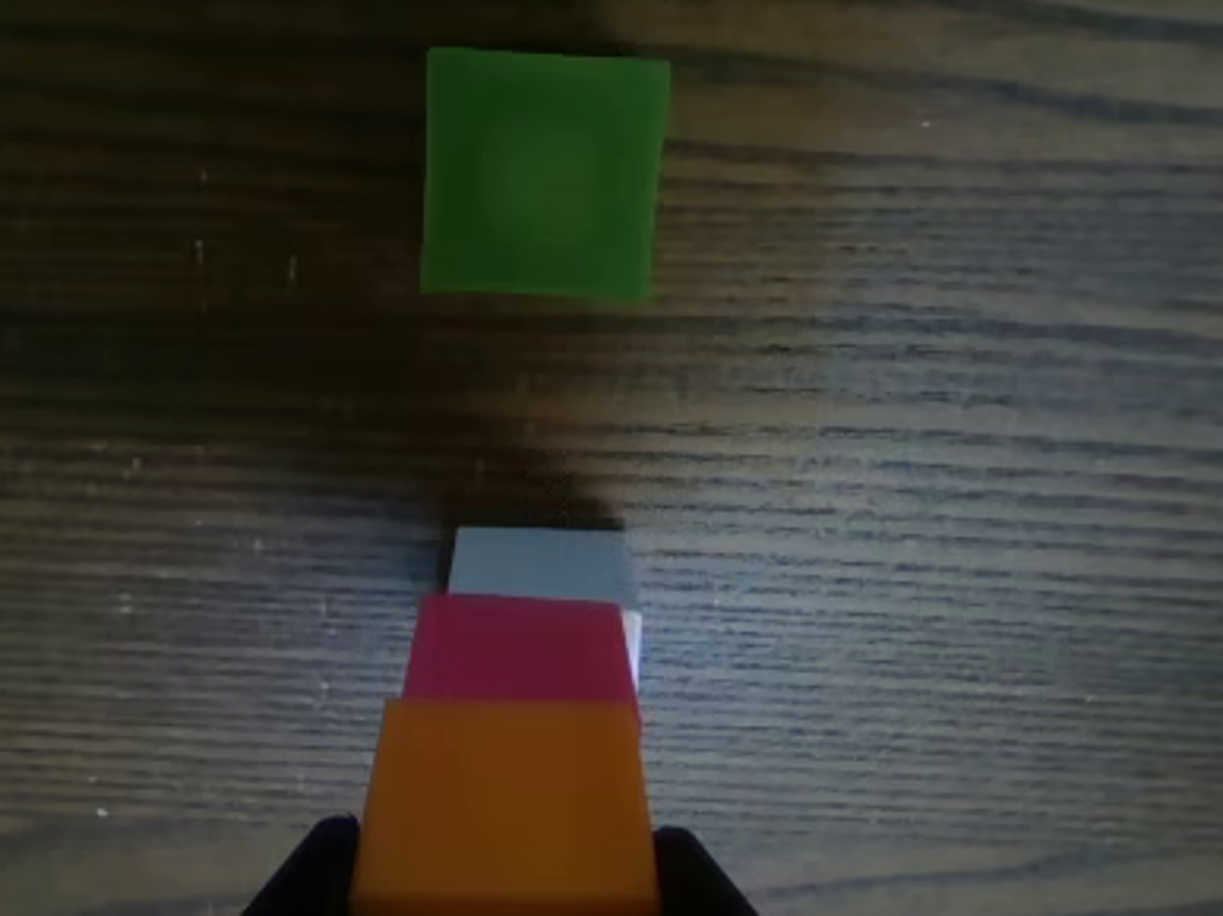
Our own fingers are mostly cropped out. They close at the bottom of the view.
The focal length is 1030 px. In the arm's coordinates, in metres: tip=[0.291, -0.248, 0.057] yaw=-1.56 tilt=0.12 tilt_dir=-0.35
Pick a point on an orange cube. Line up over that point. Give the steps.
Orange cube: at (507, 882)
Where the gripper would land: (492, 890)
Error right in the picture ≈ 0.001 m
Error up in the picture ≈ 0.011 m
Picture right, in the arm's axes = (cos(yaw), sin(yaw)) = (cos(-1.56), sin(-1.56)) = (0.011, -1.000)
Picture up, in the arm's axes = (-sin(yaw), cos(yaw)) = (1.000, 0.011)
Move = error right · picture right + error up · picture up = 0.001 · (0.011, -1.000) + 0.011 · (1.000, 0.011) = (0.011, -0.001) m
New position = tip + move = (0.291, -0.248) + (0.011, -0.001) = (0.302, -0.249) m
Length of the move = √(0.011² + (-0.001)²) = 0.011 m
Already lined up (within 0.02 m)? 0.011 < 0.02, so yes
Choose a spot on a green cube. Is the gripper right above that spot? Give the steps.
Green cube: at (545, 118)
Where the gripper would land: (492, 890)
Error right in the picture ≈ 0.006 m
Error up in the picture ≈ 0.069 m
Picture right, in the arm's axes = (cos(yaw), sin(yaw)) = (cos(-1.56), sin(-1.56)) = (0.011, -1.000)
Picture up, in the arm's axes = (-sin(yaw), cos(yaw)) = (1.000, 0.011)
Move = error right · picture right + error up · picture up = 0.006 · (0.011, -1.000) + 0.069 · (1.000, 0.011) = (0.069, -0.005) m
New position = tip + move = (0.291, -0.248) + (0.069, -0.005) = (0.360, -0.253) m
Length of the move = √(0.069² + (-0.005)²) = 0.069 m
Lined up (within 0.02 m)? 0.069 ≥ 0.02, so no
